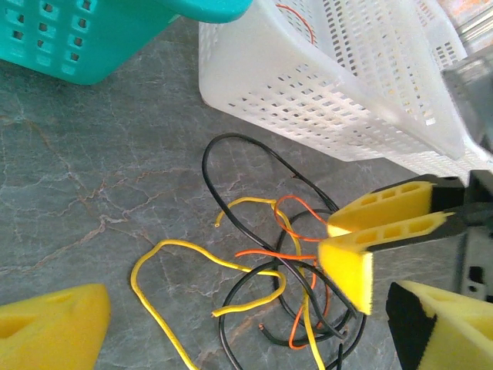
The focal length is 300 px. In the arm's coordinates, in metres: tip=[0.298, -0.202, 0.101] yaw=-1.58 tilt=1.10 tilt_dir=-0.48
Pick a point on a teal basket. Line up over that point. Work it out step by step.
Teal basket: pixel (75, 42)
Going straight down, the gripper lands at: (135, 314)
Gap right in the picture: about -0.064 m
Gap up in the picture: about 0.104 m
Picture right, in the arm's axes = (cos(yaw), sin(yaw)) = (cos(-1.58), sin(-1.58)) = (-0.009, -1.000)
Picture up, in the arm's axes = (-sin(yaw), cos(yaw)) = (1.000, -0.009)
Move = gap right * picture right + gap up * picture up = -0.064 * (-0.009, -1.000) + 0.104 * (1.000, -0.009) = (0.105, 0.063) m
New position = tip + move = (0.298, -0.202) + (0.105, 0.063) = (0.403, -0.139) m
Length of the move = sqrt(0.105^2 + 0.063^2) = 0.122 m
Already lined up (within 0.02 m)? 0.122 >= 0.02, so no
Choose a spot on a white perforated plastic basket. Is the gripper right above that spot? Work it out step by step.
White perforated plastic basket: pixel (360, 94)
Going straight down, the gripper lands at: (135, 314)
Gap right in the picture: about 0.065 m
Gap up in the picture: about 0.108 m
Picture right, in the arm's axes = (cos(yaw), sin(yaw)) = (cos(-1.58), sin(-1.58)) = (-0.009, -1.000)
Picture up, in the arm's axes = (-sin(yaw), cos(yaw)) = (1.000, -0.009)
Move = gap right * picture right + gap up * picture up = 0.065 * (-0.009, -1.000) + 0.108 * (1.000, -0.009) = (0.107, -0.066) m
New position = tip + move = (0.298, -0.202) + (0.107, -0.066) = (0.405, -0.268) m
Length of the move = sqrt(0.107^2 + (-0.066)^2) = 0.126 m
Lined up (within 0.02 m)? 0.126 >= 0.02, so no
